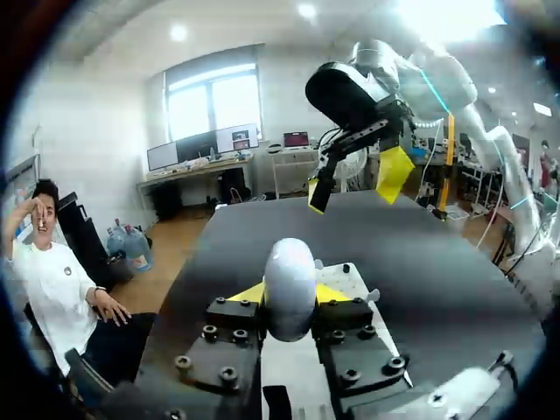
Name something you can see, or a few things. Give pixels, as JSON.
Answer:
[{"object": "case", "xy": [289, 272]}]

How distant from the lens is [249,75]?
2172 mm

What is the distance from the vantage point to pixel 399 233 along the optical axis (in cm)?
37.5

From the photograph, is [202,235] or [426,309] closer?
[426,309]

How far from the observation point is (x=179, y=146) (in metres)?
2.125

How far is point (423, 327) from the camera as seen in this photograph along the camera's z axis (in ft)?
0.528

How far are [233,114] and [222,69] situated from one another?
0.821 meters

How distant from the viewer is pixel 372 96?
0.152 metres

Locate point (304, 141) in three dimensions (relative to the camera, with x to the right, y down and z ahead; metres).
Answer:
(0.232, -1.020, 2.442)

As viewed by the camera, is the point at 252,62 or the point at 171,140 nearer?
the point at 252,62

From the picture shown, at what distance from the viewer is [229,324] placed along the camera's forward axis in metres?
0.067

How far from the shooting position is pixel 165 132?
7.660 ft

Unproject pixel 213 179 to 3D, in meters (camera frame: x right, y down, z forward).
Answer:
(-1.132, -0.520, 2.613)

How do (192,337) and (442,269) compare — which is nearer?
(192,337)

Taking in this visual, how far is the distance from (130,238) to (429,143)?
13.597 ft

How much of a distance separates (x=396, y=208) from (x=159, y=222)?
3.077 m

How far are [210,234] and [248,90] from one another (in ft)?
8.767

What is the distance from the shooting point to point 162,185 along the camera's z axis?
7.899 ft
